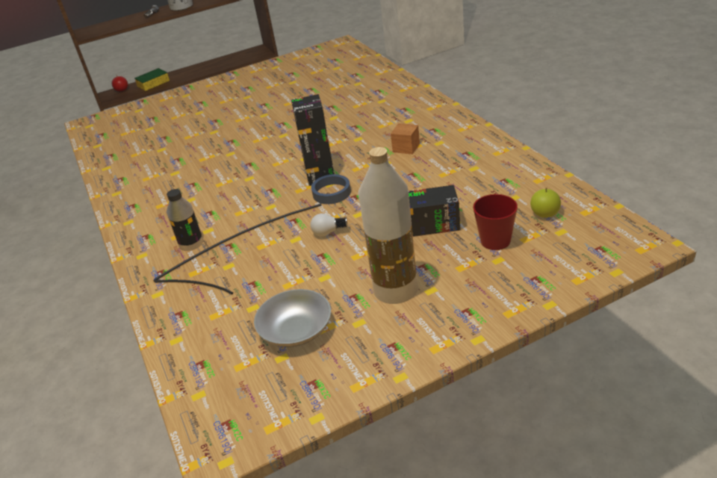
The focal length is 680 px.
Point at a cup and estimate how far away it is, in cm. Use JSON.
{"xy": [495, 228], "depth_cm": 134.5}
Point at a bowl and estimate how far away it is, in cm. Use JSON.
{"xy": [292, 317], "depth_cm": 130.3}
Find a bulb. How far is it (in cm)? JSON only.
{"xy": [326, 224], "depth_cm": 147.5}
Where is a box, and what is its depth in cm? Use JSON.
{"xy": [434, 210], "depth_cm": 142.3}
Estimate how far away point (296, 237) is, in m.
1.516
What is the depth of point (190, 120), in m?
2.062
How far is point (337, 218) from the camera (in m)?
1.491
